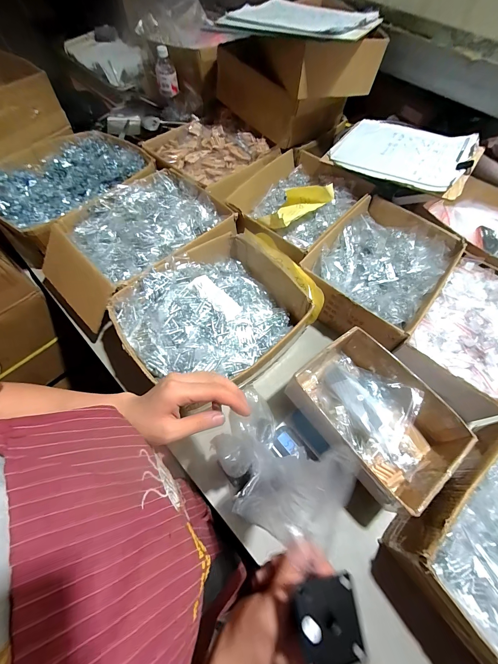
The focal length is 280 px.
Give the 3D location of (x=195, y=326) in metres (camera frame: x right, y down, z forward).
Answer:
(-0.096, -0.010, 0.501)

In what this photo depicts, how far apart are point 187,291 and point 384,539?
53.7cm

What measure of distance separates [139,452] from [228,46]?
37.94 inches

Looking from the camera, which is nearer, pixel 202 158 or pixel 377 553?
pixel 377 553

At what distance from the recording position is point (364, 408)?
46.4cm

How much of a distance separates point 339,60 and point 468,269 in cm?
52.3

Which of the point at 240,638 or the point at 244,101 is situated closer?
the point at 240,638

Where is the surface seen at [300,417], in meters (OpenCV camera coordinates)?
(0.096, 0.159, 0.519)

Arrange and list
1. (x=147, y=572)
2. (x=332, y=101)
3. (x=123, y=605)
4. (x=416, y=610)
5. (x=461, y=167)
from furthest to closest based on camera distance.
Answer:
(x=332, y=101) → (x=461, y=167) → (x=416, y=610) → (x=147, y=572) → (x=123, y=605)

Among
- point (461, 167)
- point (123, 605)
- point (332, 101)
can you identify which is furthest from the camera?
point (332, 101)

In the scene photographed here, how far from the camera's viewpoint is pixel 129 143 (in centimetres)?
72.7

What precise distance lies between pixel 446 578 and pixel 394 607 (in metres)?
0.110

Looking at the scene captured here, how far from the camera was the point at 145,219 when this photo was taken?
0.633 meters

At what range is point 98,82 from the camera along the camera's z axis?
3.558ft

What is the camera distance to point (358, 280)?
2.095 feet

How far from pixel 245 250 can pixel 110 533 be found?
53.0cm

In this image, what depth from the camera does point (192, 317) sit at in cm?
50.6

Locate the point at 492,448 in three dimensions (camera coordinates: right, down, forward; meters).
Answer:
(0.370, 0.177, 0.424)

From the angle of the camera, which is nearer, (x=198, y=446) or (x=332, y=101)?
(x=198, y=446)

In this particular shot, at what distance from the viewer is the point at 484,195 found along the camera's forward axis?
0.710 metres

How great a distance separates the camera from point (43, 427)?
0.762 ft

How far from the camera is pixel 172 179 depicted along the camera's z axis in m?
0.685

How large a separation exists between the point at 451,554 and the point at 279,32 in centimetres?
94.6
